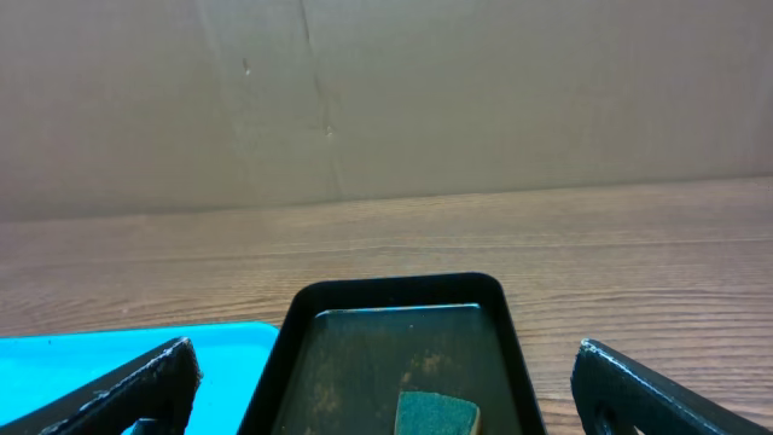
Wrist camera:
**How far does the TCP still need to travel forward to reach the level of the black tray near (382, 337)?**
204 mm

**does the gripper need to shift right to line up with the dark green scouring sponge
True or false?**
true

**The gripper needs to line up with the black tray; what side-to-side move does that take?**
left 2 mm

**How far must the jaws travel forward to reach the level of the dark green scouring sponge?**
102 mm

**My hand camera: how far up or down to the dark green scouring sponge from my aim?**
down 147 mm

